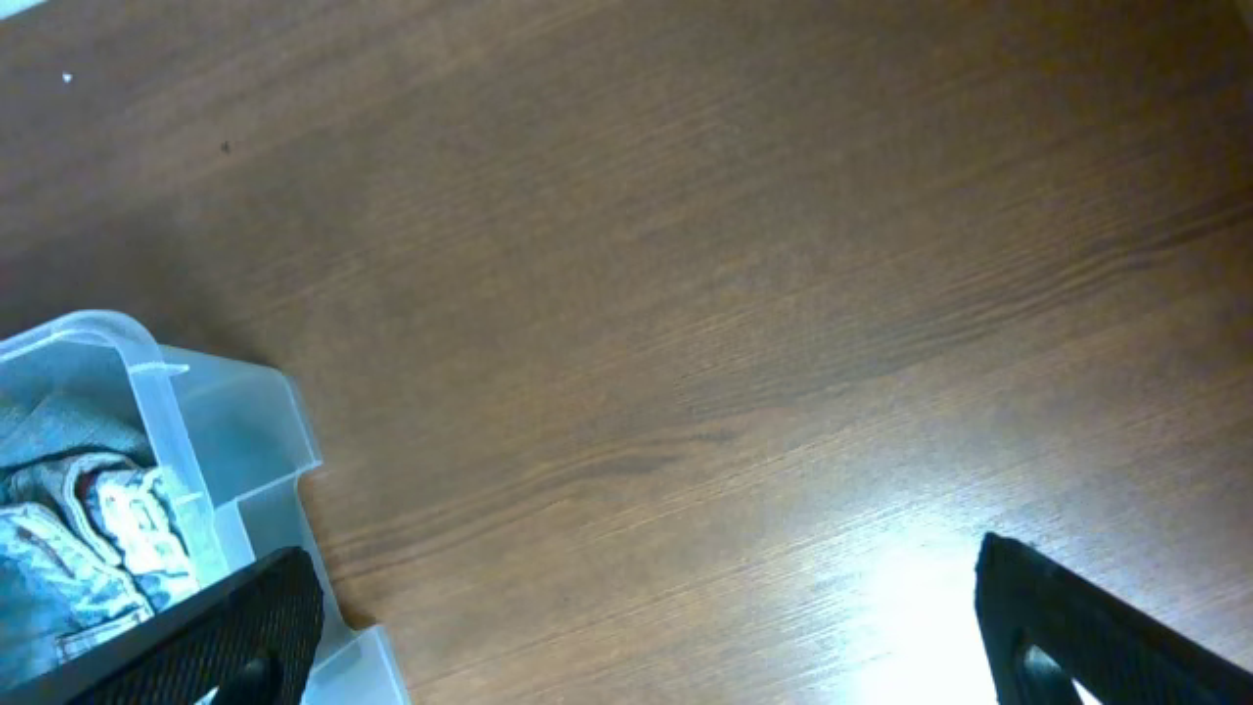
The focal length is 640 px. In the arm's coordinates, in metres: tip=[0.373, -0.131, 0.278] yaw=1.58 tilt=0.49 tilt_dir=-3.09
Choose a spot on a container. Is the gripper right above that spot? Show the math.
Container: at (216, 408)
Where the gripper would land: (634, 439)
Gap right in the picture ~ -0.192 m
Gap up in the picture ~ 0.020 m
Picture right, in the arm's axes = (cos(yaw), sin(yaw)) = (cos(1.58), sin(1.58)) = (-0.009, 1.000)
Picture up, in the arm's axes = (-sin(yaw), cos(yaw)) = (-1.000, -0.009)
Move = gap right * picture right + gap up * picture up = -0.192 * (-0.009, 1.000) + 0.020 * (-1.000, -0.009) = (-0.018, -0.192) m
New position = tip + move = (0.373, -0.131) + (-0.018, -0.192) = (0.355, -0.323) m
Length of the move = sqrt((-0.018)**2 + (-0.192)**2) = 0.193 m
Lined up (within 0.02 m)? 0.193 >= 0.02, so no
